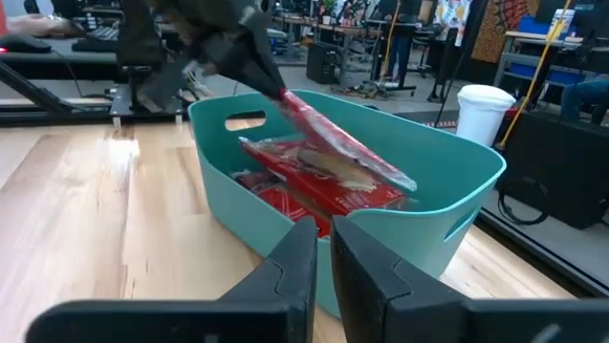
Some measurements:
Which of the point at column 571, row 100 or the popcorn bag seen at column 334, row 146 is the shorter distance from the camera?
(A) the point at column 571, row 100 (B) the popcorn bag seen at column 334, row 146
(B) the popcorn bag seen at column 334, row 146

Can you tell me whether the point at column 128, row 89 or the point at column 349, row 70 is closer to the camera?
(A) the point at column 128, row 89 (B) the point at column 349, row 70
(A) the point at column 128, row 89

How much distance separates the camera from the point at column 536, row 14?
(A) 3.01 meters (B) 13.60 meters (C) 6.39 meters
(A) 3.01 meters

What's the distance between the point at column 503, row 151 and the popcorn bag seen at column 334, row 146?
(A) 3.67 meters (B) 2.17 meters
(B) 2.17 meters

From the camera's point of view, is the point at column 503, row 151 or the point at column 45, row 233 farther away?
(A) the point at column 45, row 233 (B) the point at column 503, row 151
(B) the point at column 503, row 151

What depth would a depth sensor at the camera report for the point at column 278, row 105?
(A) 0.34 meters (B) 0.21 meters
(A) 0.34 meters

